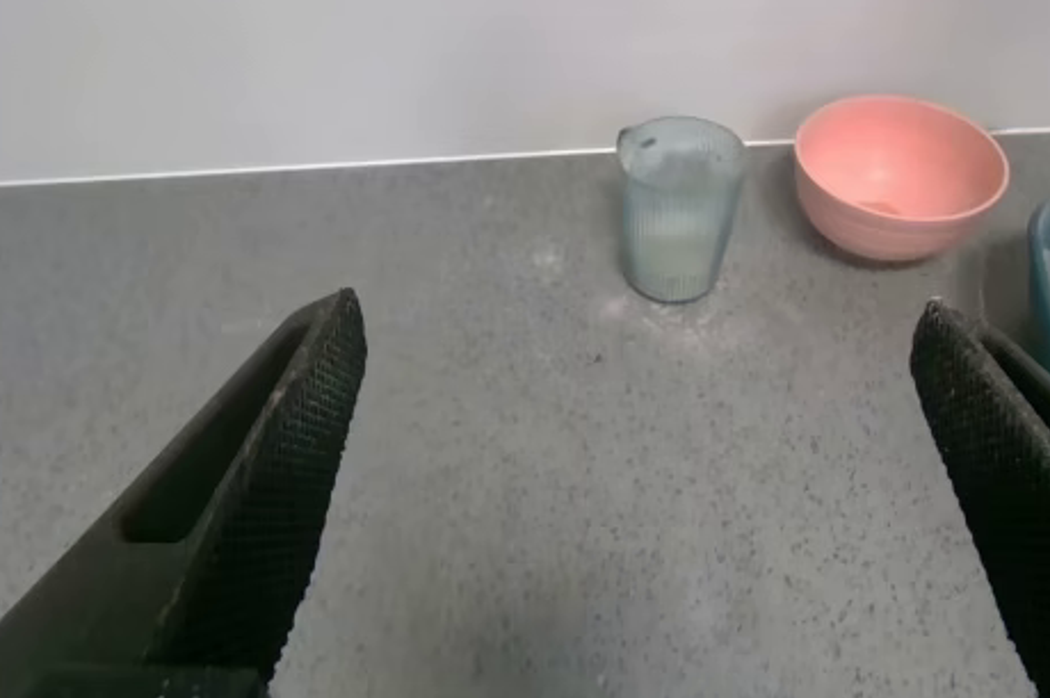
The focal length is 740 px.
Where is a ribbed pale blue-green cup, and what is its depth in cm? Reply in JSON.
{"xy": [681, 151], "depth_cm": 50.8}
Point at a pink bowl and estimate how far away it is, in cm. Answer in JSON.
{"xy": [898, 160], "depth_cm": 57.7}
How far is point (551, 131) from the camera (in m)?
0.647
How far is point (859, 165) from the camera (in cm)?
58.1
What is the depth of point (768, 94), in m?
0.626
